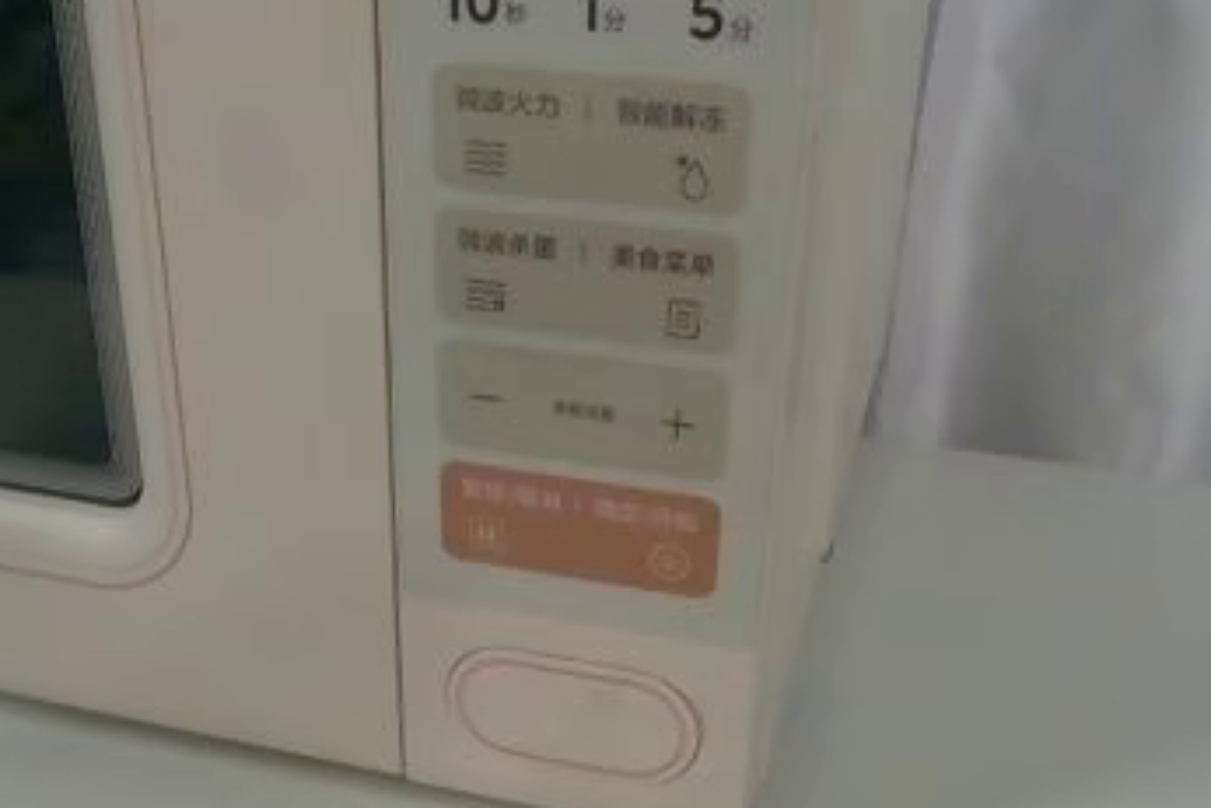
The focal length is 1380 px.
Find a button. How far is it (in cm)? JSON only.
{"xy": [544, 708], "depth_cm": 30.4}
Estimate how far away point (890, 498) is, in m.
0.496
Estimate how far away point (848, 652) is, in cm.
40.6
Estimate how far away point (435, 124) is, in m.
0.252
